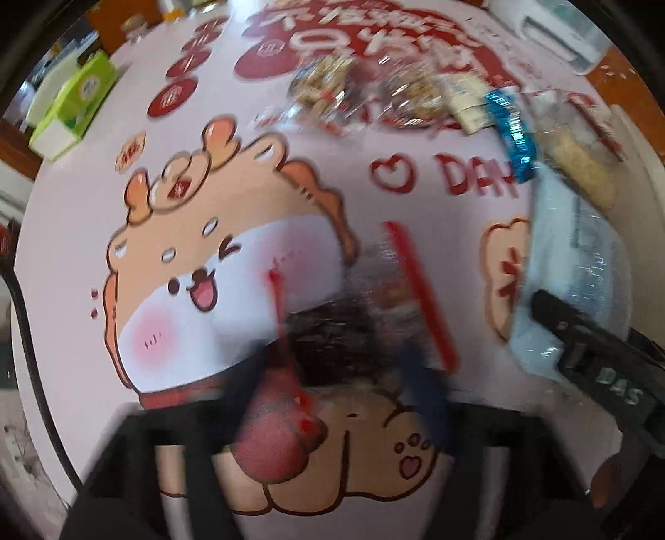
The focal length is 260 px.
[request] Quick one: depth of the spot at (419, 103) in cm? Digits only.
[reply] 12.1
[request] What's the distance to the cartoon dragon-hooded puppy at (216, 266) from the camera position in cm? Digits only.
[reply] 12.8
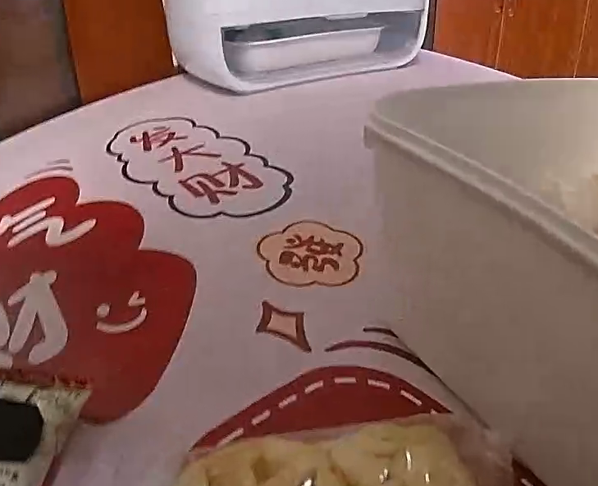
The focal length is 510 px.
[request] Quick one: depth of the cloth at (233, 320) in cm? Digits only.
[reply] 20.2
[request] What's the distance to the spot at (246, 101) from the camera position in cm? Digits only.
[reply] 44.6
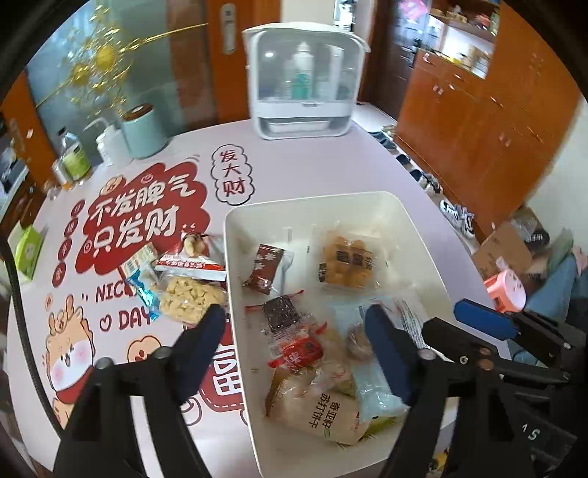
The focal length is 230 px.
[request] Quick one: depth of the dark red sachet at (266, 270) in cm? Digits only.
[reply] 29.5
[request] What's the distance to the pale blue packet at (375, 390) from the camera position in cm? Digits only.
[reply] 18.3
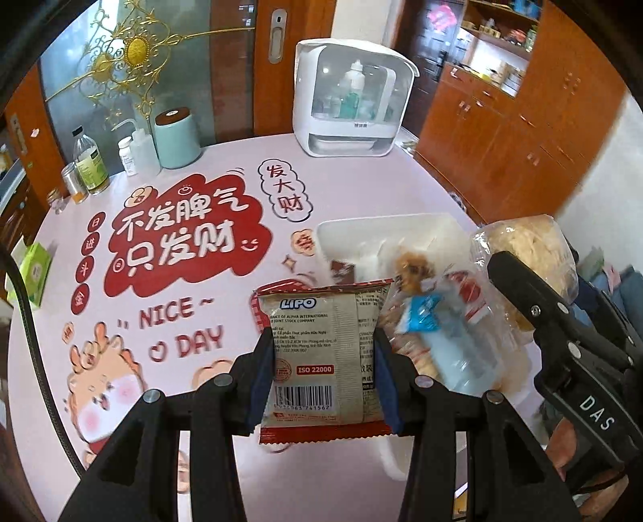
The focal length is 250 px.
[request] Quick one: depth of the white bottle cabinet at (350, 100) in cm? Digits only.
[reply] 45.9
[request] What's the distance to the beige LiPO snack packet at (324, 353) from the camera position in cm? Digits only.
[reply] 10.3
